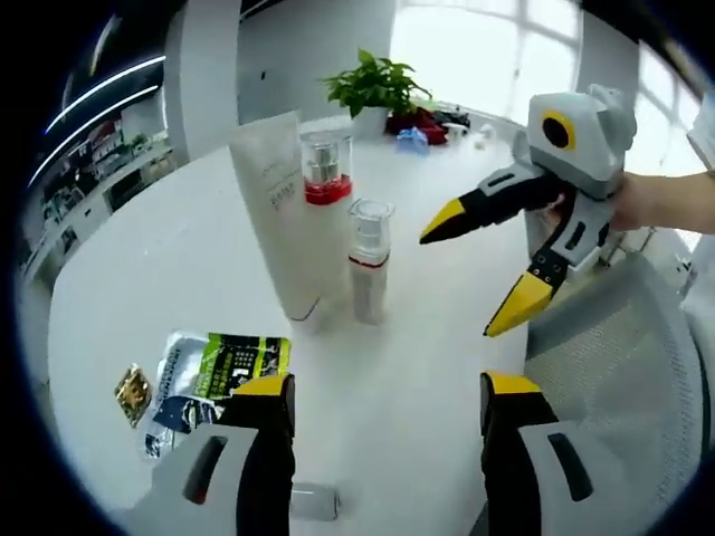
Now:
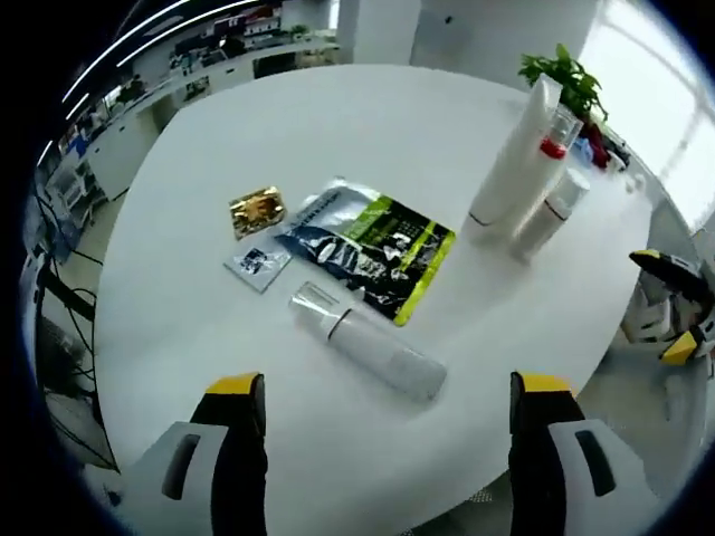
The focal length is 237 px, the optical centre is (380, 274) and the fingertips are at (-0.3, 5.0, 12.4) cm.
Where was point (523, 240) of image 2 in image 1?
[358, 305]
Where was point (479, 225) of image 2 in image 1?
[299, 321]
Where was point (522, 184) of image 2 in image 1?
[314, 255]
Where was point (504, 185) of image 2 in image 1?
[290, 274]
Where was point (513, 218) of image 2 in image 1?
[336, 286]
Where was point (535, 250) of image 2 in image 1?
[377, 305]
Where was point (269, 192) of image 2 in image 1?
[134, 370]
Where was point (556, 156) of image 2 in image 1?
[331, 200]
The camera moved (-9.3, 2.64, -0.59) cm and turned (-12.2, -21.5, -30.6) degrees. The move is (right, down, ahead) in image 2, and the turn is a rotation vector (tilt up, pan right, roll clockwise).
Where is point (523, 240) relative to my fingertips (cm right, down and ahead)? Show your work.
Same point in image 1: (358, 305)
Lens distortion: too large to triangulate
Depth ≈ 21.6 cm
Right of the camera ≈ 15.1 cm
Down from the camera ≈ -3.6 cm
Offset = (right, down, depth) − fingertips = (15.1, -3.6, 21.6) − (-0.3, 5.0, 12.4) = (15.4, -8.6, 9.2) cm
Between the fingers? no
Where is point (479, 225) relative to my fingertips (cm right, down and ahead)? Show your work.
Same point in image 1: (299, 321)
Lens distortion: too large to triangulate
Depth ≈ 21.7 cm
Right of the camera ≈ 9.9 cm
Down from the camera ≈ -5.0 cm
Offset = (right, down, depth) − fingertips = (9.9, -5.0, 21.7) − (-0.3, 5.0, 12.4) = (10.2, -10.0, 9.3) cm
Between the fingers? no
